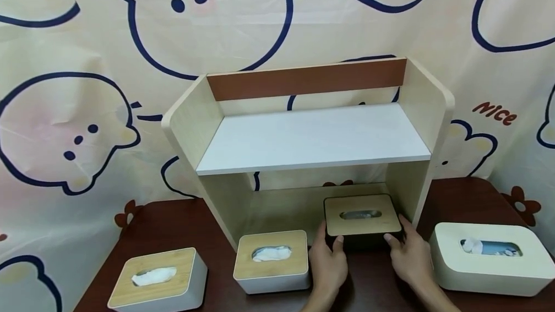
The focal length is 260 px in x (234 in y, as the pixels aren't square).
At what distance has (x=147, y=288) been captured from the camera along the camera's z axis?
0.507 metres

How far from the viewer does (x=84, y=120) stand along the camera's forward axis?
0.597 meters

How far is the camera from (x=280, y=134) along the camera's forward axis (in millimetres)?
529

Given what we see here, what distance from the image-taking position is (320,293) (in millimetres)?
427

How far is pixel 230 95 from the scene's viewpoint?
54.9cm

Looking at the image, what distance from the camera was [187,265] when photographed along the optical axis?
1.738 feet

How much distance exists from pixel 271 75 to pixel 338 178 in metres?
0.371

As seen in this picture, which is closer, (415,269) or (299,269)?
(415,269)

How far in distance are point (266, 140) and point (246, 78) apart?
0.141 meters

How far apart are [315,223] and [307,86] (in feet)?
1.136

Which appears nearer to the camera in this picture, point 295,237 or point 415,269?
point 415,269

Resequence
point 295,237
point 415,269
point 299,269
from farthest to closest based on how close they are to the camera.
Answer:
point 295,237
point 299,269
point 415,269

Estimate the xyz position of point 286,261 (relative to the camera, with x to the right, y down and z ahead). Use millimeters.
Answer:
(17, 220, 497)

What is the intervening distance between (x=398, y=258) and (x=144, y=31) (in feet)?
2.039

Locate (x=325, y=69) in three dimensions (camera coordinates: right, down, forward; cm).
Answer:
(9.1, -18.4, 49.3)

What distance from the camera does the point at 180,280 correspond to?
1.674ft

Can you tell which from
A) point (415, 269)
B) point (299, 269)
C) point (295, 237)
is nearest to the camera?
point (415, 269)

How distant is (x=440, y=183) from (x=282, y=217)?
0.472m

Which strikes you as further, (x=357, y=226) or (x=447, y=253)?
(x=357, y=226)

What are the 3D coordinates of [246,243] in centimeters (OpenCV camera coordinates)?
(-6.2, 19.7, 54.7)

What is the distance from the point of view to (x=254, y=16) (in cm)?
44.0

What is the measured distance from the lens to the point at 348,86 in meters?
0.509

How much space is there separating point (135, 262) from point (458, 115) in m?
0.770
